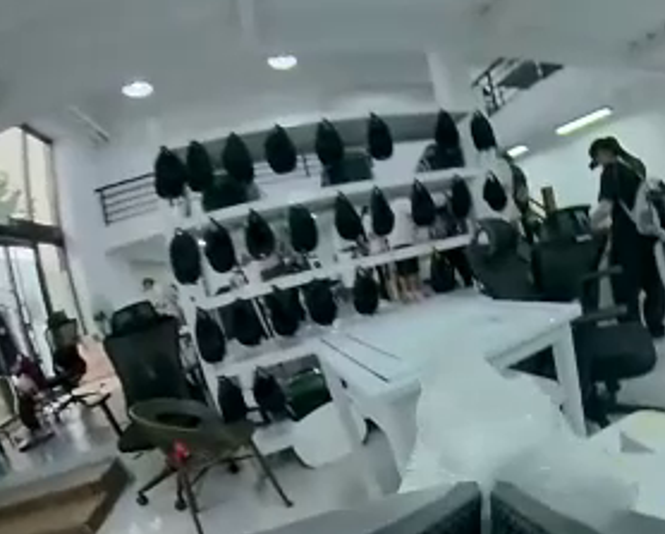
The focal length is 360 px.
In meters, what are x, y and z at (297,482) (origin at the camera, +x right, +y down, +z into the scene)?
(-0.250, 1.127, 1.830)

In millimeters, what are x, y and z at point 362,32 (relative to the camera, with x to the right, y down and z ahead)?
(114, -1800, 2641)

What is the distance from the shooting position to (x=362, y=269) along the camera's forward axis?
6.775 ft

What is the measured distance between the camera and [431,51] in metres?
2.721

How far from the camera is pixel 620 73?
2984mm

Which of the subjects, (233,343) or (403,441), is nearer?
(403,441)

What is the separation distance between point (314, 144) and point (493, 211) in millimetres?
1218

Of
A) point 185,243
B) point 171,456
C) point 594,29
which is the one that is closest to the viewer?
point 171,456

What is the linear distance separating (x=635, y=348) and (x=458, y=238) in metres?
1.250

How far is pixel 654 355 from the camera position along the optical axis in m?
0.971

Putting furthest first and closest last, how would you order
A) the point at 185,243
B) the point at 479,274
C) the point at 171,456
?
the point at 185,243, the point at 171,456, the point at 479,274

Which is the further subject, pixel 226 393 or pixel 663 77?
pixel 663 77

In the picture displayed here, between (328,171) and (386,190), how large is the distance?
14.29 inches

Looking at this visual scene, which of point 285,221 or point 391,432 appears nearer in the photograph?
point 391,432

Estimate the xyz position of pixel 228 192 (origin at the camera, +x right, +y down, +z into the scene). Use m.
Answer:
(-0.576, -0.402, 2.103)

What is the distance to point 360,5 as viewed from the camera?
100.58 inches

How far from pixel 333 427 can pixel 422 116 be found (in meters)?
1.917

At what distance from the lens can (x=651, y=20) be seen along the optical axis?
2.273 metres

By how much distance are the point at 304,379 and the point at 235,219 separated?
102.2 centimetres

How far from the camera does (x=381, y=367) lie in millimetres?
811

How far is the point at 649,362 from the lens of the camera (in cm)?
96.3

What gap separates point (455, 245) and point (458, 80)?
5.175 ft

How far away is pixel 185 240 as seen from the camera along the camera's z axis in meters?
1.912
